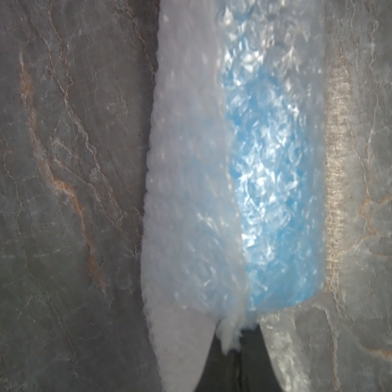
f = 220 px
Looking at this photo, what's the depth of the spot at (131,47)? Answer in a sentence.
The depth is 16.9 cm.

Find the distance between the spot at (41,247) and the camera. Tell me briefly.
19.4 cm from the camera.

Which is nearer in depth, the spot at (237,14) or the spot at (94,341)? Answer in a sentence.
The spot at (237,14) sits closer.

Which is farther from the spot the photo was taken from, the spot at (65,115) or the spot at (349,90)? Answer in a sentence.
I'd go with the spot at (65,115).

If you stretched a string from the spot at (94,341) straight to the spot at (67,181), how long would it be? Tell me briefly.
About 11.8 cm, straight-line.

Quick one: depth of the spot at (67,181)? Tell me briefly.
18.6 cm or so.

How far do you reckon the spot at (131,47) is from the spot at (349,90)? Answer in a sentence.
It's about 15.8 cm.

